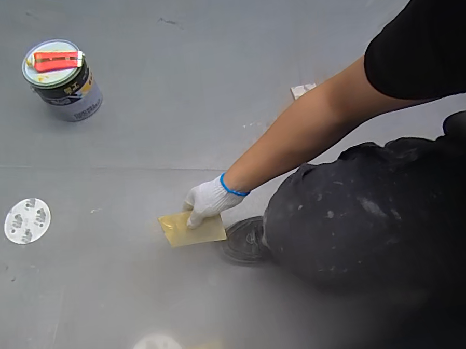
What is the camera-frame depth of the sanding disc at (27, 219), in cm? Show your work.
Opposite edges: (4, 222), (50, 221)
Physical size parallel to the image plane ≈ 12.4 cm
Size in pixels = sqrt((50 - 4)^2 + (222 - 221)^2) = 46 px
Focal length ≈ 300 px
Depth = focal length * physical size / size in pixels = 300 * 12.4 / 46 = 80.9 cm
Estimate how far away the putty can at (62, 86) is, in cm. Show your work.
Opposite edges: (34, 46), (94, 113)
Physical size parallel to the image plane ≈ 26.1 cm
Size in pixels = sqrt((94 - 34)^2 + (113 - 46)^2) = 90 px
Depth = focal length * physical size / size in pixels = 300 * 26.1 / 90 = 87.0 cm
